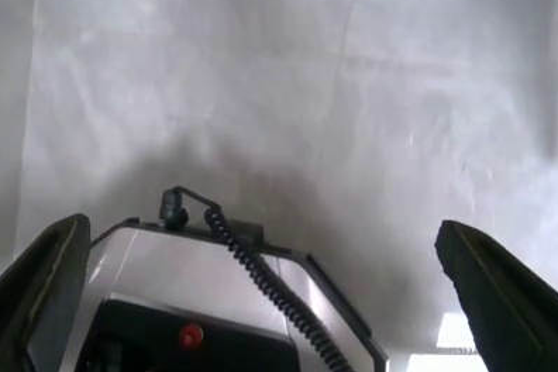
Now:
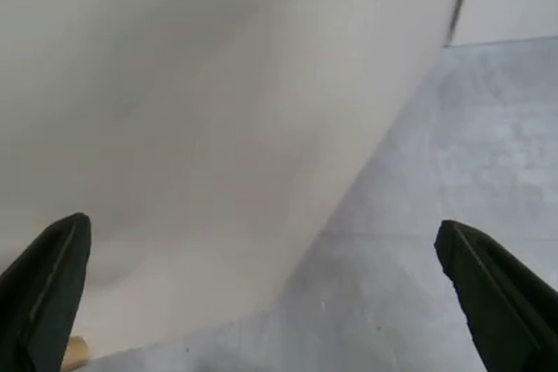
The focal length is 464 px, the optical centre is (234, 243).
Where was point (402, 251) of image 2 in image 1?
[488, 46]
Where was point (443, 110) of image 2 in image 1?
out of view
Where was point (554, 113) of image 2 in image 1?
out of view
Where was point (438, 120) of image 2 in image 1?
out of view
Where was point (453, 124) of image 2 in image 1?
out of view
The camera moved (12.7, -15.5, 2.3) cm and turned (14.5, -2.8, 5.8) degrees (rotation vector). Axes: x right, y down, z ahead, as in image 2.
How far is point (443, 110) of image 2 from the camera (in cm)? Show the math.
Same point in image 1: out of view, so can't triangulate
Depth ≈ 63.6 cm
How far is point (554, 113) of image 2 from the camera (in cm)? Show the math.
Same point in image 1: out of view, so can't triangulate
Depth ≈ 59.3 cm
